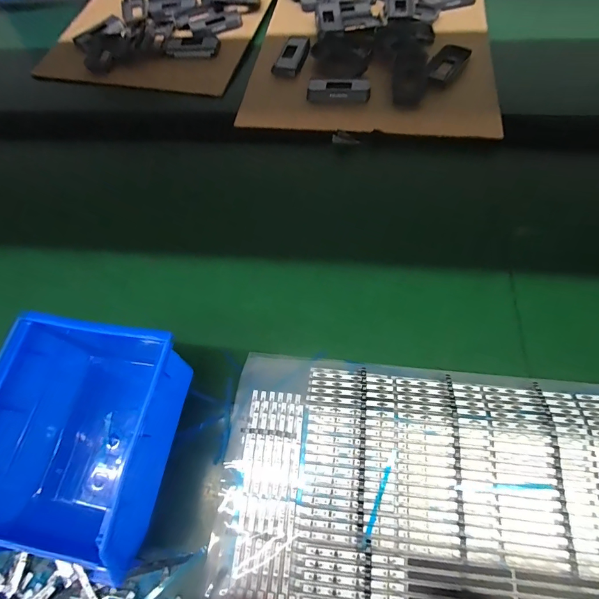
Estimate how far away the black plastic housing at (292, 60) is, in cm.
47.1
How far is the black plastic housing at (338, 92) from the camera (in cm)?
42.9
